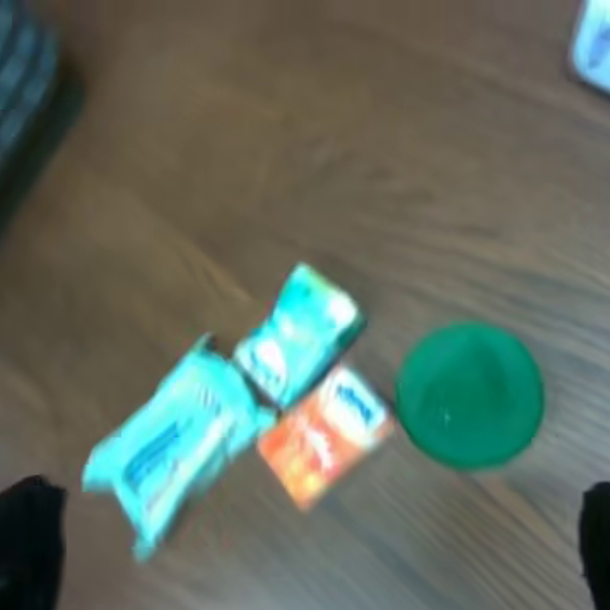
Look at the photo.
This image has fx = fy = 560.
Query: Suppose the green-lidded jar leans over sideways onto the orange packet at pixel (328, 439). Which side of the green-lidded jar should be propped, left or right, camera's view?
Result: left
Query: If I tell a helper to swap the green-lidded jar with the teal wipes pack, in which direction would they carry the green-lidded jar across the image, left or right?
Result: left
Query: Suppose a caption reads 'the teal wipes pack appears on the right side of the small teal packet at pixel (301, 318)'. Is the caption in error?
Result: yes
